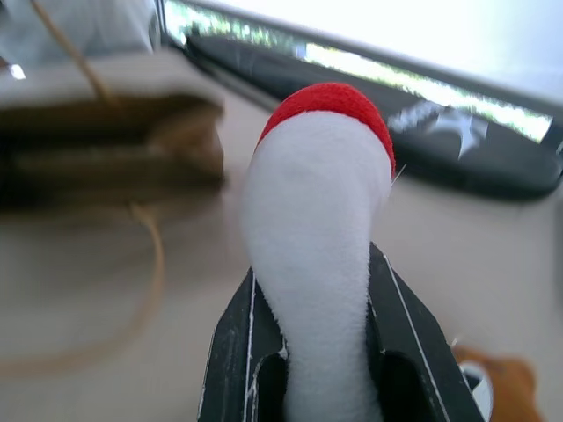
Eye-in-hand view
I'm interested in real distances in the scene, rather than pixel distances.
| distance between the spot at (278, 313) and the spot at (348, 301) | 0.5 inches |
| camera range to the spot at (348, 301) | 2.4 inches |
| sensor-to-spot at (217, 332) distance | 2.5 inches |
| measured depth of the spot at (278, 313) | 2.5 inches |
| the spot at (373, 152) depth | 3.1 inches |
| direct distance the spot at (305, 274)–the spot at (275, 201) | 0.6 inches |
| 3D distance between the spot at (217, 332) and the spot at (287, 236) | 0.9 inches |
